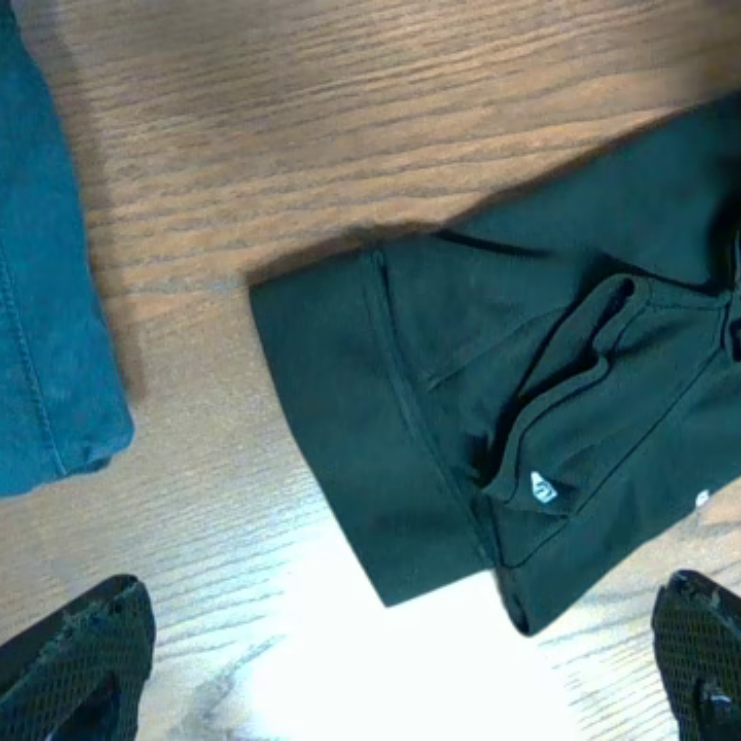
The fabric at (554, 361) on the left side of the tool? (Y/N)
N

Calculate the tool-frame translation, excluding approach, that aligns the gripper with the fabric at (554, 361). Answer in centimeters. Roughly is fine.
right by 8 cm, down by 9 cm

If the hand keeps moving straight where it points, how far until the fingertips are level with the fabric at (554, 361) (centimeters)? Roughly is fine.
about 26 cm

